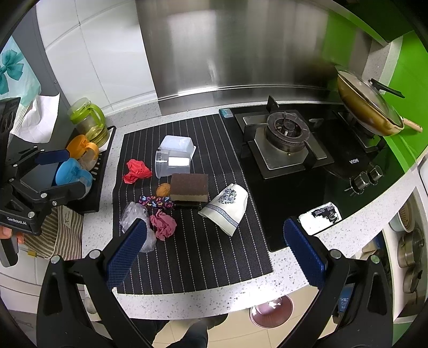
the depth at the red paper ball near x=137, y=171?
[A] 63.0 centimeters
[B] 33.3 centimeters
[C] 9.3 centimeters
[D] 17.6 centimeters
[B]
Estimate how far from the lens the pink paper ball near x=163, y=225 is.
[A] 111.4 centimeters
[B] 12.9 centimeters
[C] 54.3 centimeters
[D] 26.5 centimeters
[D]
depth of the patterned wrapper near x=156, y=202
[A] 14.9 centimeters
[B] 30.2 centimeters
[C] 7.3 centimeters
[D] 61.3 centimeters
[B]
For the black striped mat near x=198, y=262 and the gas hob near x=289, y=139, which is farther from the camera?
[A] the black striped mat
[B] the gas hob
[B]
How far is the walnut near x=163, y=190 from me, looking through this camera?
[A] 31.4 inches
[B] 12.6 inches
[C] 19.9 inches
[B]
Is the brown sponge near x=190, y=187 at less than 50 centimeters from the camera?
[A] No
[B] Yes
[B]
